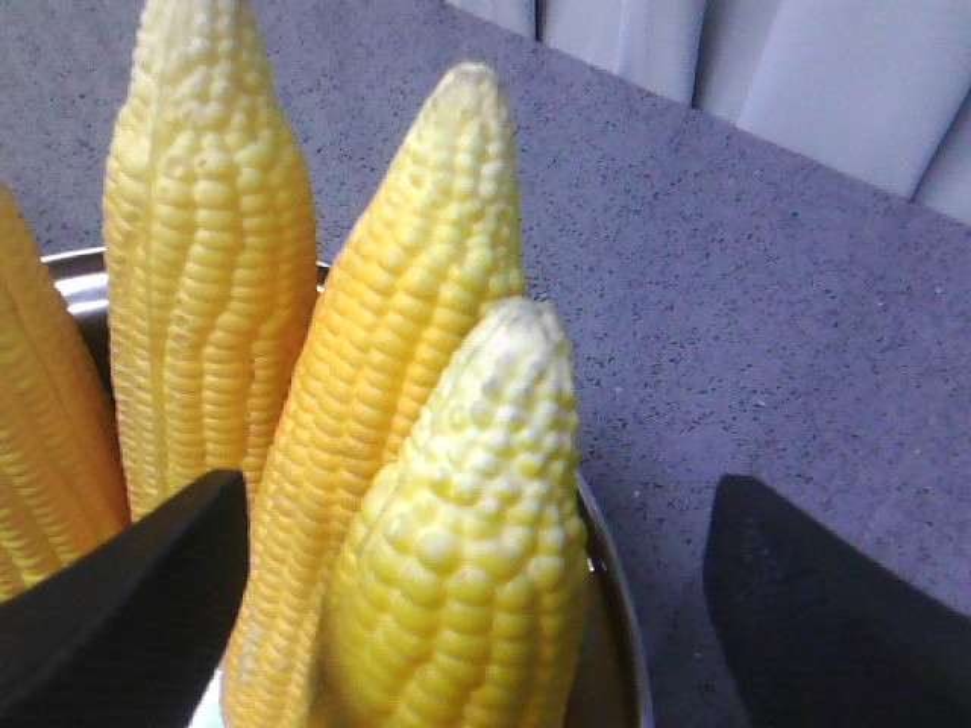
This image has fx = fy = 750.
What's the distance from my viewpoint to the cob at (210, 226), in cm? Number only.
14.9
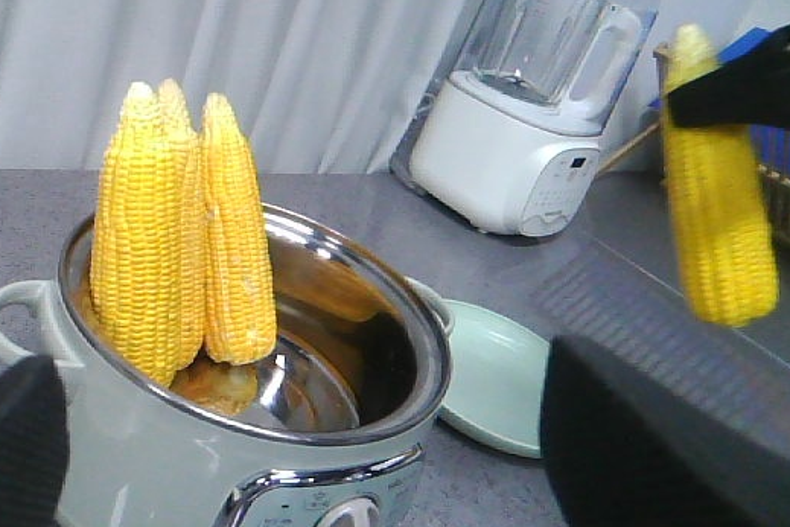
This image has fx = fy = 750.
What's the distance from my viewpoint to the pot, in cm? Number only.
35.8
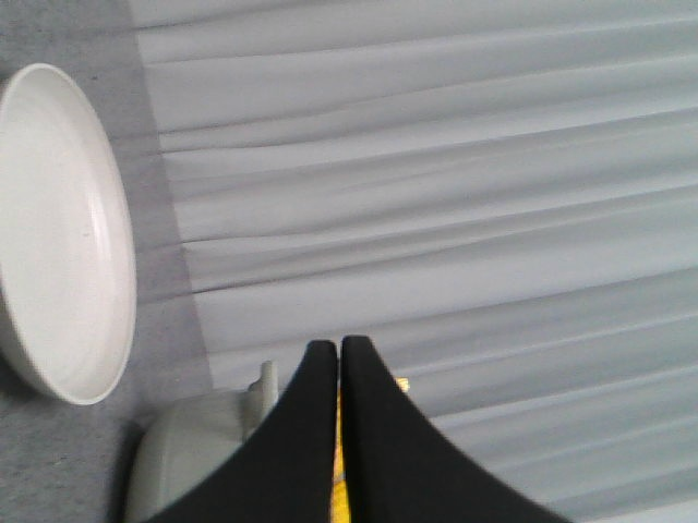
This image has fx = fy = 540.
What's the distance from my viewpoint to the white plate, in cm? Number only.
38.2
